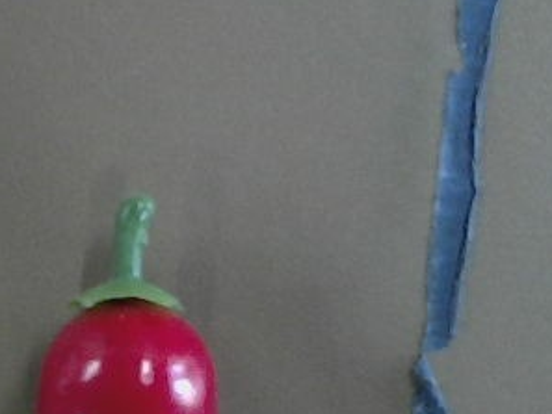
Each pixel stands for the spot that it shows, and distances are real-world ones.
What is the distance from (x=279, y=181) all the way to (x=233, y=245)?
0.017 metres

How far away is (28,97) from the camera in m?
0.172

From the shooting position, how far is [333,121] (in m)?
0.182

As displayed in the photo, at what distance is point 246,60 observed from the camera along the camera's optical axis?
0.180 meters

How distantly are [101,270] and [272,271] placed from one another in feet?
0.114

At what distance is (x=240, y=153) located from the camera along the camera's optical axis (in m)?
0.179

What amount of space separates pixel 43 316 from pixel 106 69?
52 mm

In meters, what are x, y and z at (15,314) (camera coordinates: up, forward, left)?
(-0.021, 0.168, 0.052)

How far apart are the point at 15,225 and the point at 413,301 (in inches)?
3.26

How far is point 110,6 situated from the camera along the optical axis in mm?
176

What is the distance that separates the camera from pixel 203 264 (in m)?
0.175

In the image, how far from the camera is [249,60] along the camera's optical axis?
7.10 inches

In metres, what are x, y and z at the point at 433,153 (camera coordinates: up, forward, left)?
(0.011, 0.186, -0.033)

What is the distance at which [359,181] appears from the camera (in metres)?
0.183

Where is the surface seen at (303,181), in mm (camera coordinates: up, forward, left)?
(5, 180, -6)

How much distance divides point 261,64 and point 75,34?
0.128 feet

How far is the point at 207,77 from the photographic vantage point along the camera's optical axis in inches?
7.03

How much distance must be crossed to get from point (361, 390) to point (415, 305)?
0.068ft
